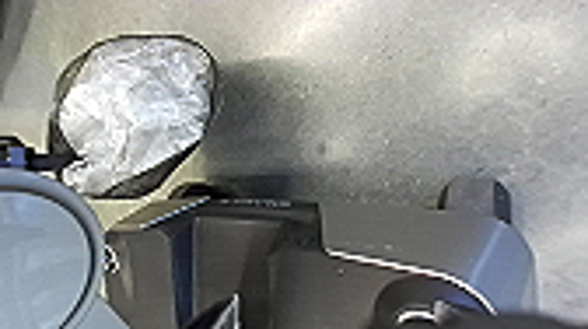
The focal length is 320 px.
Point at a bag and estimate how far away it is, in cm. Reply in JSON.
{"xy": [134, 110], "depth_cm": 42.6}
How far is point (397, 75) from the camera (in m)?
0.50
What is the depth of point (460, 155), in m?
0.47
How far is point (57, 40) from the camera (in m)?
1.10
